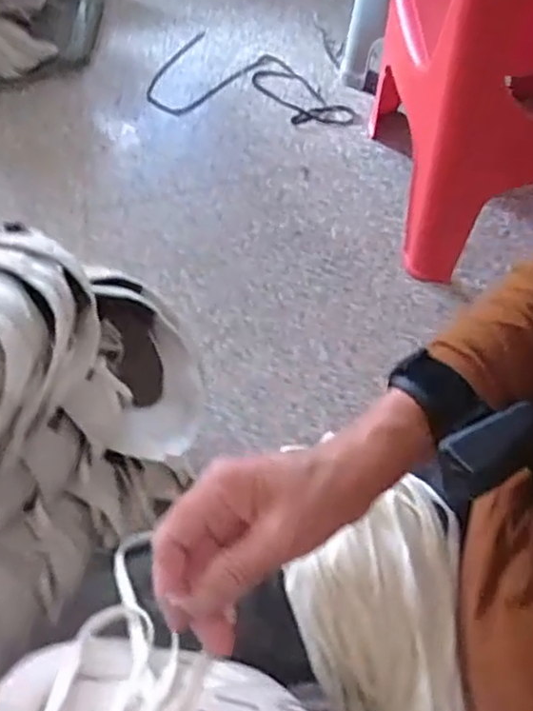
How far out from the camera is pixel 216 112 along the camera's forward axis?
51.00 inches

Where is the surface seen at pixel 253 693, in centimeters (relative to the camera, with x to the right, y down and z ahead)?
(-0.7, 21.2, 44.7)

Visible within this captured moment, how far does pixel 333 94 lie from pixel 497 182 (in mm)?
486

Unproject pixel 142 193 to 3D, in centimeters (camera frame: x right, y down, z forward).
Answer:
(-22.4, -29.6, 124.0)

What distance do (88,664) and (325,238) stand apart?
2.732 ft

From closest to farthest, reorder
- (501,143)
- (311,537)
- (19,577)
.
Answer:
(311,537) < (19,577) < (501,143)

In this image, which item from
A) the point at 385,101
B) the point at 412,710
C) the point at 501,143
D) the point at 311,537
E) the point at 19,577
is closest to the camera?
the point at 311,537

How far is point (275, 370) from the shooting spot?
3.475 ft

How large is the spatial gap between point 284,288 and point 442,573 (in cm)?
70.6

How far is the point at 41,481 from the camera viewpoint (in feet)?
2.13

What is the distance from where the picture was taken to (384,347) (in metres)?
1.06

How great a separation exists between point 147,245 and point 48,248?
21.19 inches

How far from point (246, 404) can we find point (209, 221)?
1.172 feet

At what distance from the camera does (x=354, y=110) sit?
1294mm

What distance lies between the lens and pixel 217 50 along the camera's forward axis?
1.38 metres

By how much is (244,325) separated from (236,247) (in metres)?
0.15

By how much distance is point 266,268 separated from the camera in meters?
1.15

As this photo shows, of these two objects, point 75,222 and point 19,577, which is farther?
point 75,222

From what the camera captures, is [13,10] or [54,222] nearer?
[54,222]

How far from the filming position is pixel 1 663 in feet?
2.26

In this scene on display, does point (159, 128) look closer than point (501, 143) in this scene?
No

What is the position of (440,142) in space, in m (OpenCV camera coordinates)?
(0.256, -0.315, 0.966)

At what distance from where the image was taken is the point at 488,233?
3.790 feet
